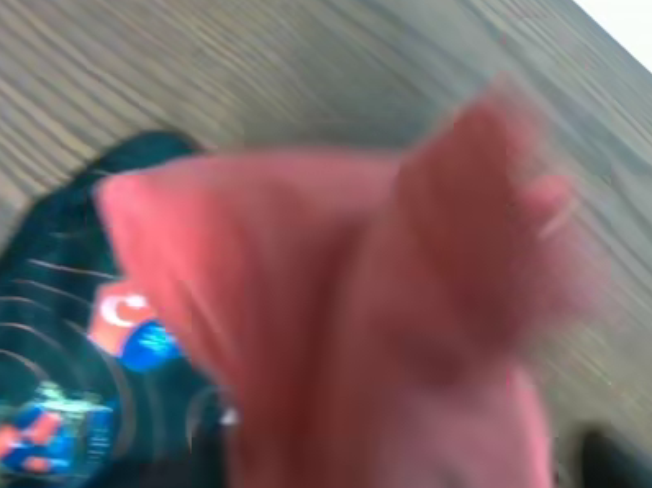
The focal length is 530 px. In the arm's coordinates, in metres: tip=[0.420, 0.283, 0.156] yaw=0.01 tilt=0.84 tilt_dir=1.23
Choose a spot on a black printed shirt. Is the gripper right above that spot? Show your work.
Black printed shirt: pixel (9, 392)
Spot straight below the gripper: (270, 440)
Error right in the picture: about -0.102 m
Error up in the picture: about 0.016 m
Picture right, in the arm's axes = (cos(yaw), sin(yaw)) = (cos(0.01), sin(0.01)) = (1.000, 0.010)
Picture up, in the arm's axes = (-sin(yaw), cos(yaw)) = (-0.010, 1.000)
Move = error right * picture right + error up * picture up = -0.102 * (1.000, 0.010) + 0.016 * (-0.010, 1.000) = (-0.102, 0.015) m
Goal = tip + move = (0.420, 0.283) + (-0.102, 0.015) = (0.318, 0.298) m
Distance to move = sqrt((-0.102)^2 + 0.015^2) = 0.103 m
Lined up (within 0.02 m)? 0.103 >= 0.02, so no
